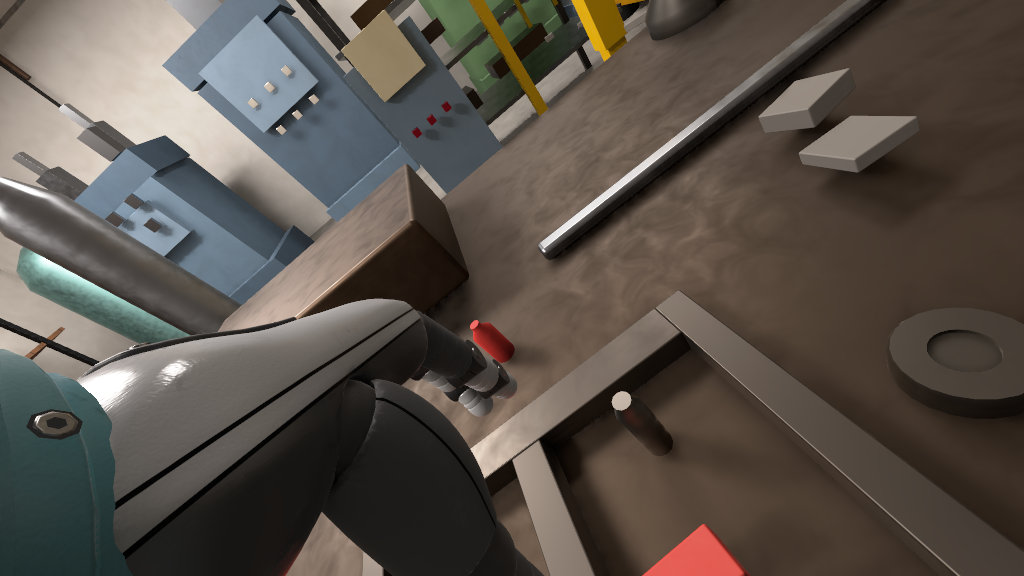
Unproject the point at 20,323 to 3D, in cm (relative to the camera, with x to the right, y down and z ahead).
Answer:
(-805.3, 58.2, 625.7)

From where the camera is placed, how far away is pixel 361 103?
521.6cm

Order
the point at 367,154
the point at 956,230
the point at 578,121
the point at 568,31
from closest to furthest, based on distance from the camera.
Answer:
the point at 956,230, the point at 578,121, the point at 568,31, the point at 367,154

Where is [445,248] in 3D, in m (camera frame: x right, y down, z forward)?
(-0.137, -0.082, 0.789)

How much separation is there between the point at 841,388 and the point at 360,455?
402 millimetres

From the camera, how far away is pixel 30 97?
5552 millimetres

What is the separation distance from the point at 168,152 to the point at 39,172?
4.624 ft

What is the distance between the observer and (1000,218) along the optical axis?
33.5 cm

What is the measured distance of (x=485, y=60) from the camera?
5.25 meters

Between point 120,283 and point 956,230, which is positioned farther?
point 120,283

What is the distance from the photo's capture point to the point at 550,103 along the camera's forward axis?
405.2 centimetres

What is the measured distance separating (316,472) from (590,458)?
0.40m

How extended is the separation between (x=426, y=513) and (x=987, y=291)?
46.6cm

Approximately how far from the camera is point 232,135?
6400 millimetres

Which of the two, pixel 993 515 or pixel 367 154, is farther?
pixel 367 154

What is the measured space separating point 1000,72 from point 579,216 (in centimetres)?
50.2

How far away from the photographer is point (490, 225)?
937mm

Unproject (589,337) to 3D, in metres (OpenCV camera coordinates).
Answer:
(0.106, 0.068, 0.524)

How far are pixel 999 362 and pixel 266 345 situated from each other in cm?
43.0

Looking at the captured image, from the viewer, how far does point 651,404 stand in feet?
1.35

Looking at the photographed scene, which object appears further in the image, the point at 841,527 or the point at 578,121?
the point at 578,121

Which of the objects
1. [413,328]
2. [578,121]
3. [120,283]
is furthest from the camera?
[120,283]

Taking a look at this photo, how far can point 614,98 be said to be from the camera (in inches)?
38.78
